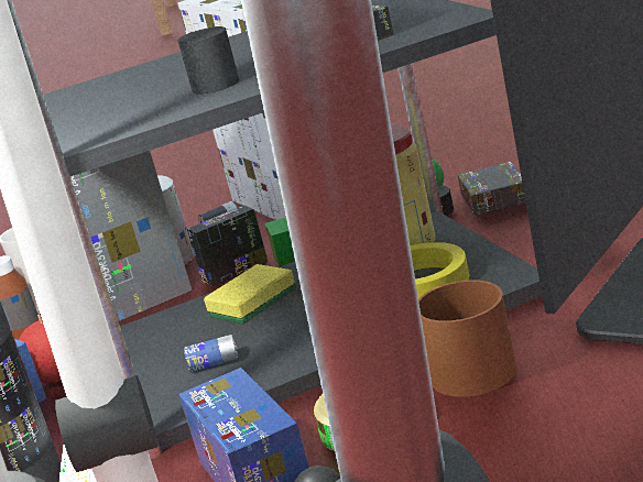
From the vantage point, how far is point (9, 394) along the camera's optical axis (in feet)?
3.410

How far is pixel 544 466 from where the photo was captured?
0.954 meters

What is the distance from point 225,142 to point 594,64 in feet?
2.604

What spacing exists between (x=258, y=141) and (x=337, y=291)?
0.913 meters

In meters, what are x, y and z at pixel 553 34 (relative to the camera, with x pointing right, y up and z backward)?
(0.169, 0.150, -0.869)

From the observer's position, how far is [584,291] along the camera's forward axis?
1212 millimetres

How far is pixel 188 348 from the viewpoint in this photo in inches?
47.27

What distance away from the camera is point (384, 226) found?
0.639 m

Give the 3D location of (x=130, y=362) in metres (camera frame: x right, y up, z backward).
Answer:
(-0.171, -0.109, -1.073)

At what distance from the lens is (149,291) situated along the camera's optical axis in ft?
4.651

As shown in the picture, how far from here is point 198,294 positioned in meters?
1.429

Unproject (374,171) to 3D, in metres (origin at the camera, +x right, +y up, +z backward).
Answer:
(0.028, 0.037, -0.625)

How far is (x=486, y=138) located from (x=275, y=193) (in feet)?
1.116

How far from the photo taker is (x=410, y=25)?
1.158m

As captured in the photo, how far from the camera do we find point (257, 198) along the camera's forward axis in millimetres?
1625
